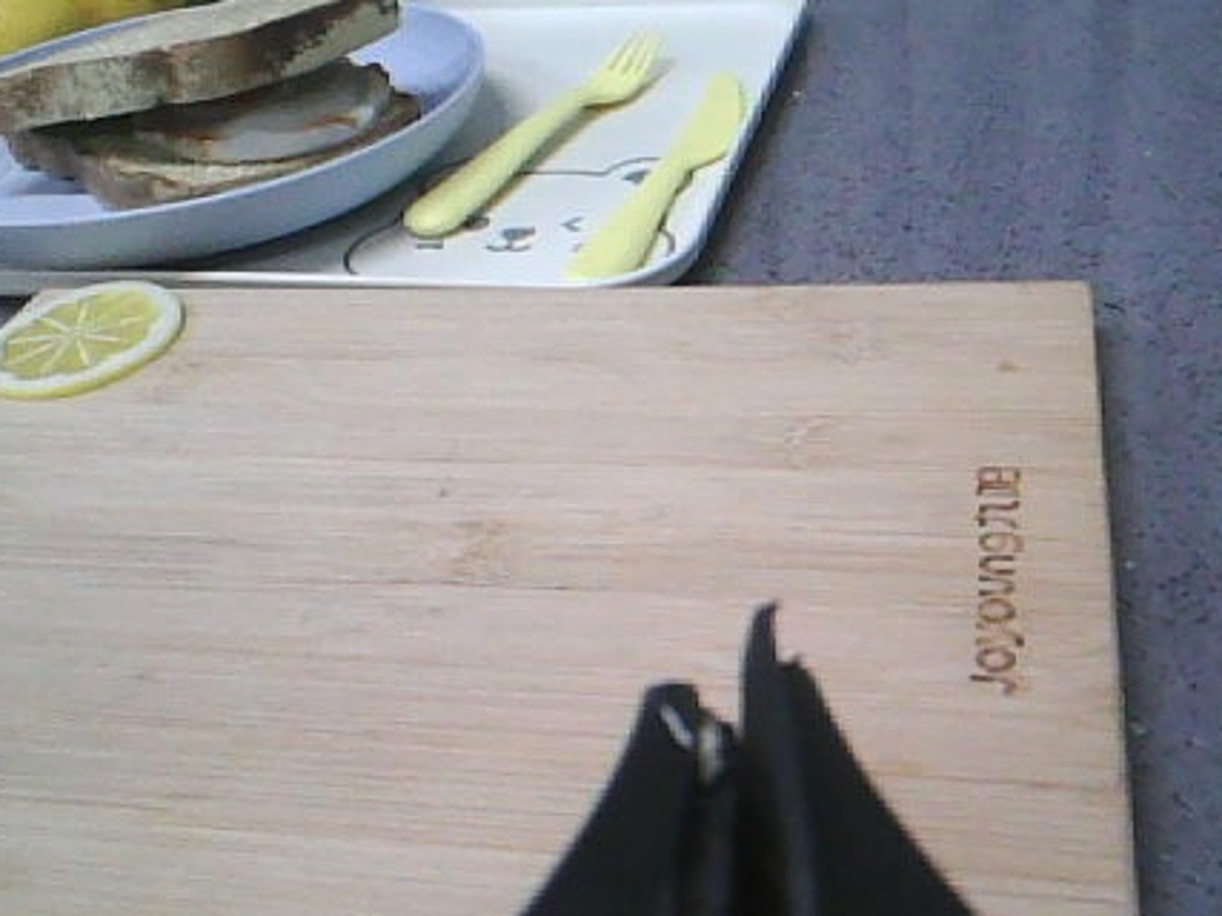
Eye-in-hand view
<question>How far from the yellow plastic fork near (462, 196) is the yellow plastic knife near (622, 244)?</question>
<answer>7.3 centimeters</answer>
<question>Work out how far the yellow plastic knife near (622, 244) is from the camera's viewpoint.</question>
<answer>45.9 centimeters</answer>
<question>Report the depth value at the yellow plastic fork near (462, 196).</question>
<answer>49.6 centimeters</answer>
